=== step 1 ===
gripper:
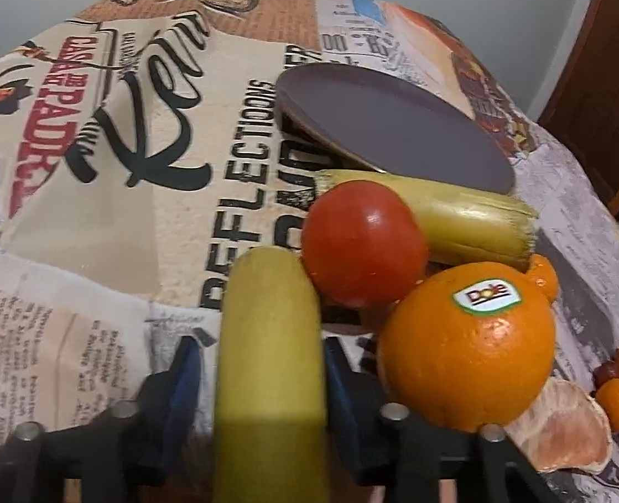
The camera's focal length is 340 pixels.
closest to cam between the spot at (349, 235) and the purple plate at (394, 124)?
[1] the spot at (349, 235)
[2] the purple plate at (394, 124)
1

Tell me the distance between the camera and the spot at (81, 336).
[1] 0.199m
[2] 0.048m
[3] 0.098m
3

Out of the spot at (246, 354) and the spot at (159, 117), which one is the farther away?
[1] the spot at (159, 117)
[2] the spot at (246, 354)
1

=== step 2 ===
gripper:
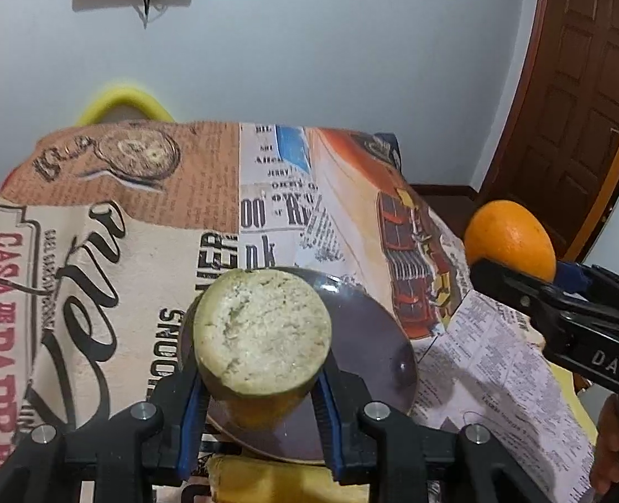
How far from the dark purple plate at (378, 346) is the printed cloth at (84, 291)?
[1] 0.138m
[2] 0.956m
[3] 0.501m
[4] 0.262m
4

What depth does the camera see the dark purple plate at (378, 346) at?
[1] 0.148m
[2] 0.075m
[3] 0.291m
3

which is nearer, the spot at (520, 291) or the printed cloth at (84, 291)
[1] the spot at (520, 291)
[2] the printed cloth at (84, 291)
1

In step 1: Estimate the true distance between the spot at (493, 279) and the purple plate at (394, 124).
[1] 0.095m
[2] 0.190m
2

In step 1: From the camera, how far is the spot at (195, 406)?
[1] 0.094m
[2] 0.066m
1

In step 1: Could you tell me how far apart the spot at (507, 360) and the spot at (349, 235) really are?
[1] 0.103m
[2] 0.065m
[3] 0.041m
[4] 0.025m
2

